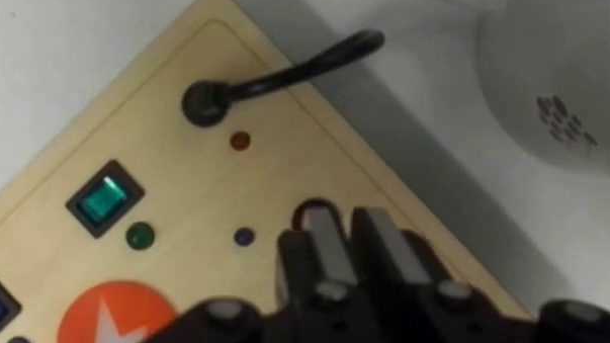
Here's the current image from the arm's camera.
Depth estimate for point x=108, y=19, please.
Point x=108, y=19 sits about 24.5cm away.
how far away is point x=11, y=100 from the camera in this shot
24.7cm, roughly.
What's the length of the vector from point x=394, y=68 to the board located at x=186, y=255?
Around 9.2cm, point to point.
please estimate depth for point x=128, y=311
Close to 22.4cm.
Which lies at the greater depth: point x=394, y=68 or point x=336, y=298?
Point x=394, y=68 is more distant.
Tell me how far it is between point x=128, y=311 and point x=251, y=146.
Somewhere around 6.4cm.
Tell me how far into the scene the board located at x=186, y=255 sits, measured from the camera.
It's roughly 22.5cm from the lens.
